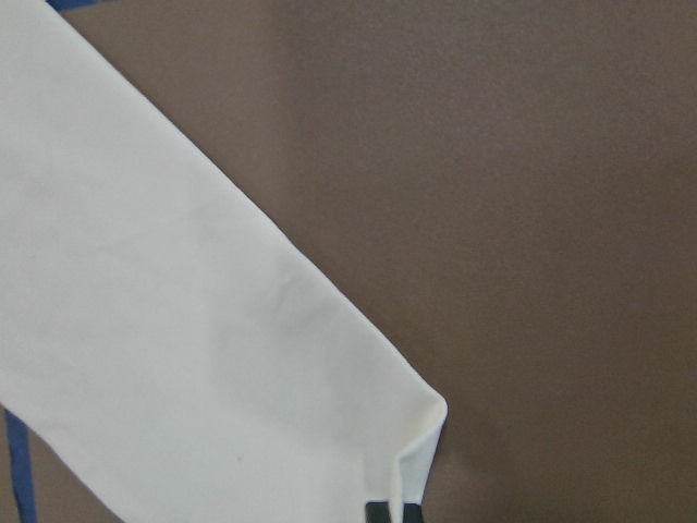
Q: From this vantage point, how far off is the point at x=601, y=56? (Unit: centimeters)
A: 16.2 cm
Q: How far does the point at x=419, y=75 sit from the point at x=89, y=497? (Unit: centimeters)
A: 20.6 cm
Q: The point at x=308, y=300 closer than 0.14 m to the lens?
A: No
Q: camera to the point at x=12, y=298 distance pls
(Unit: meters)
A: 0.205 m
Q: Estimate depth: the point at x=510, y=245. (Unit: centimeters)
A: 16.9 cm
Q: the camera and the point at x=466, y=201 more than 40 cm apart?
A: No
